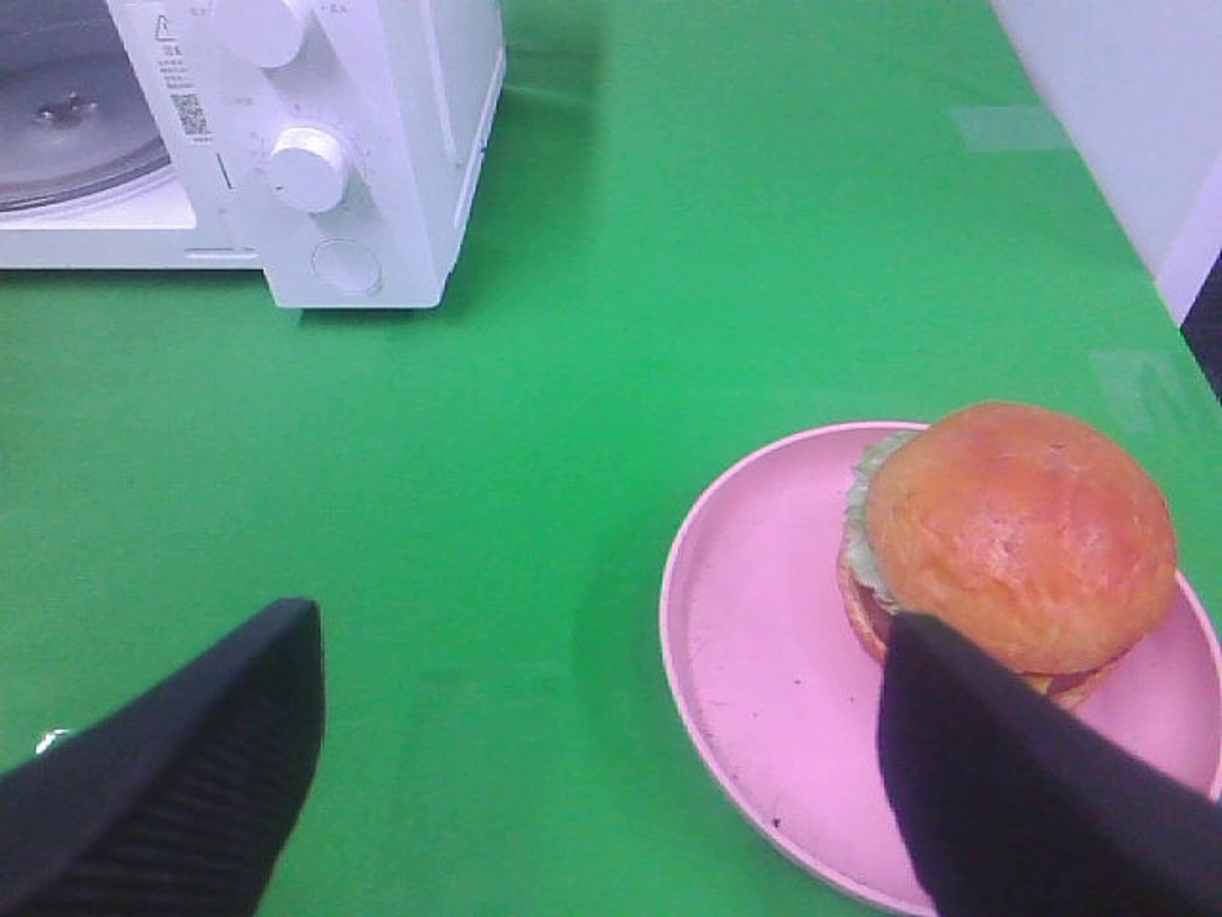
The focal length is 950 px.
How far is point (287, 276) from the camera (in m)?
0.506
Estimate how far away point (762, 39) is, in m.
0.738
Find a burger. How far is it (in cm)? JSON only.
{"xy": [1003, 520], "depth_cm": 31.8}
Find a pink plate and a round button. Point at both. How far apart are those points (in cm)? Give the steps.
Pink plate: pixel (774, 682), depth ≈ 38.5 cm
Round button: pixel (260, 29), depth ≈ 39.6 cm
Offset in the image plane ≈ 33.9 cm
Depth offset = 39.6 - 38.5 = 1.1 cm
Straight-line distance = sqrt(offset in the image plane^2 + depth offset^2) = sqrt(33.9^2 + 1.1^2) = 33.9 cm
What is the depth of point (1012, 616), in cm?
31.3
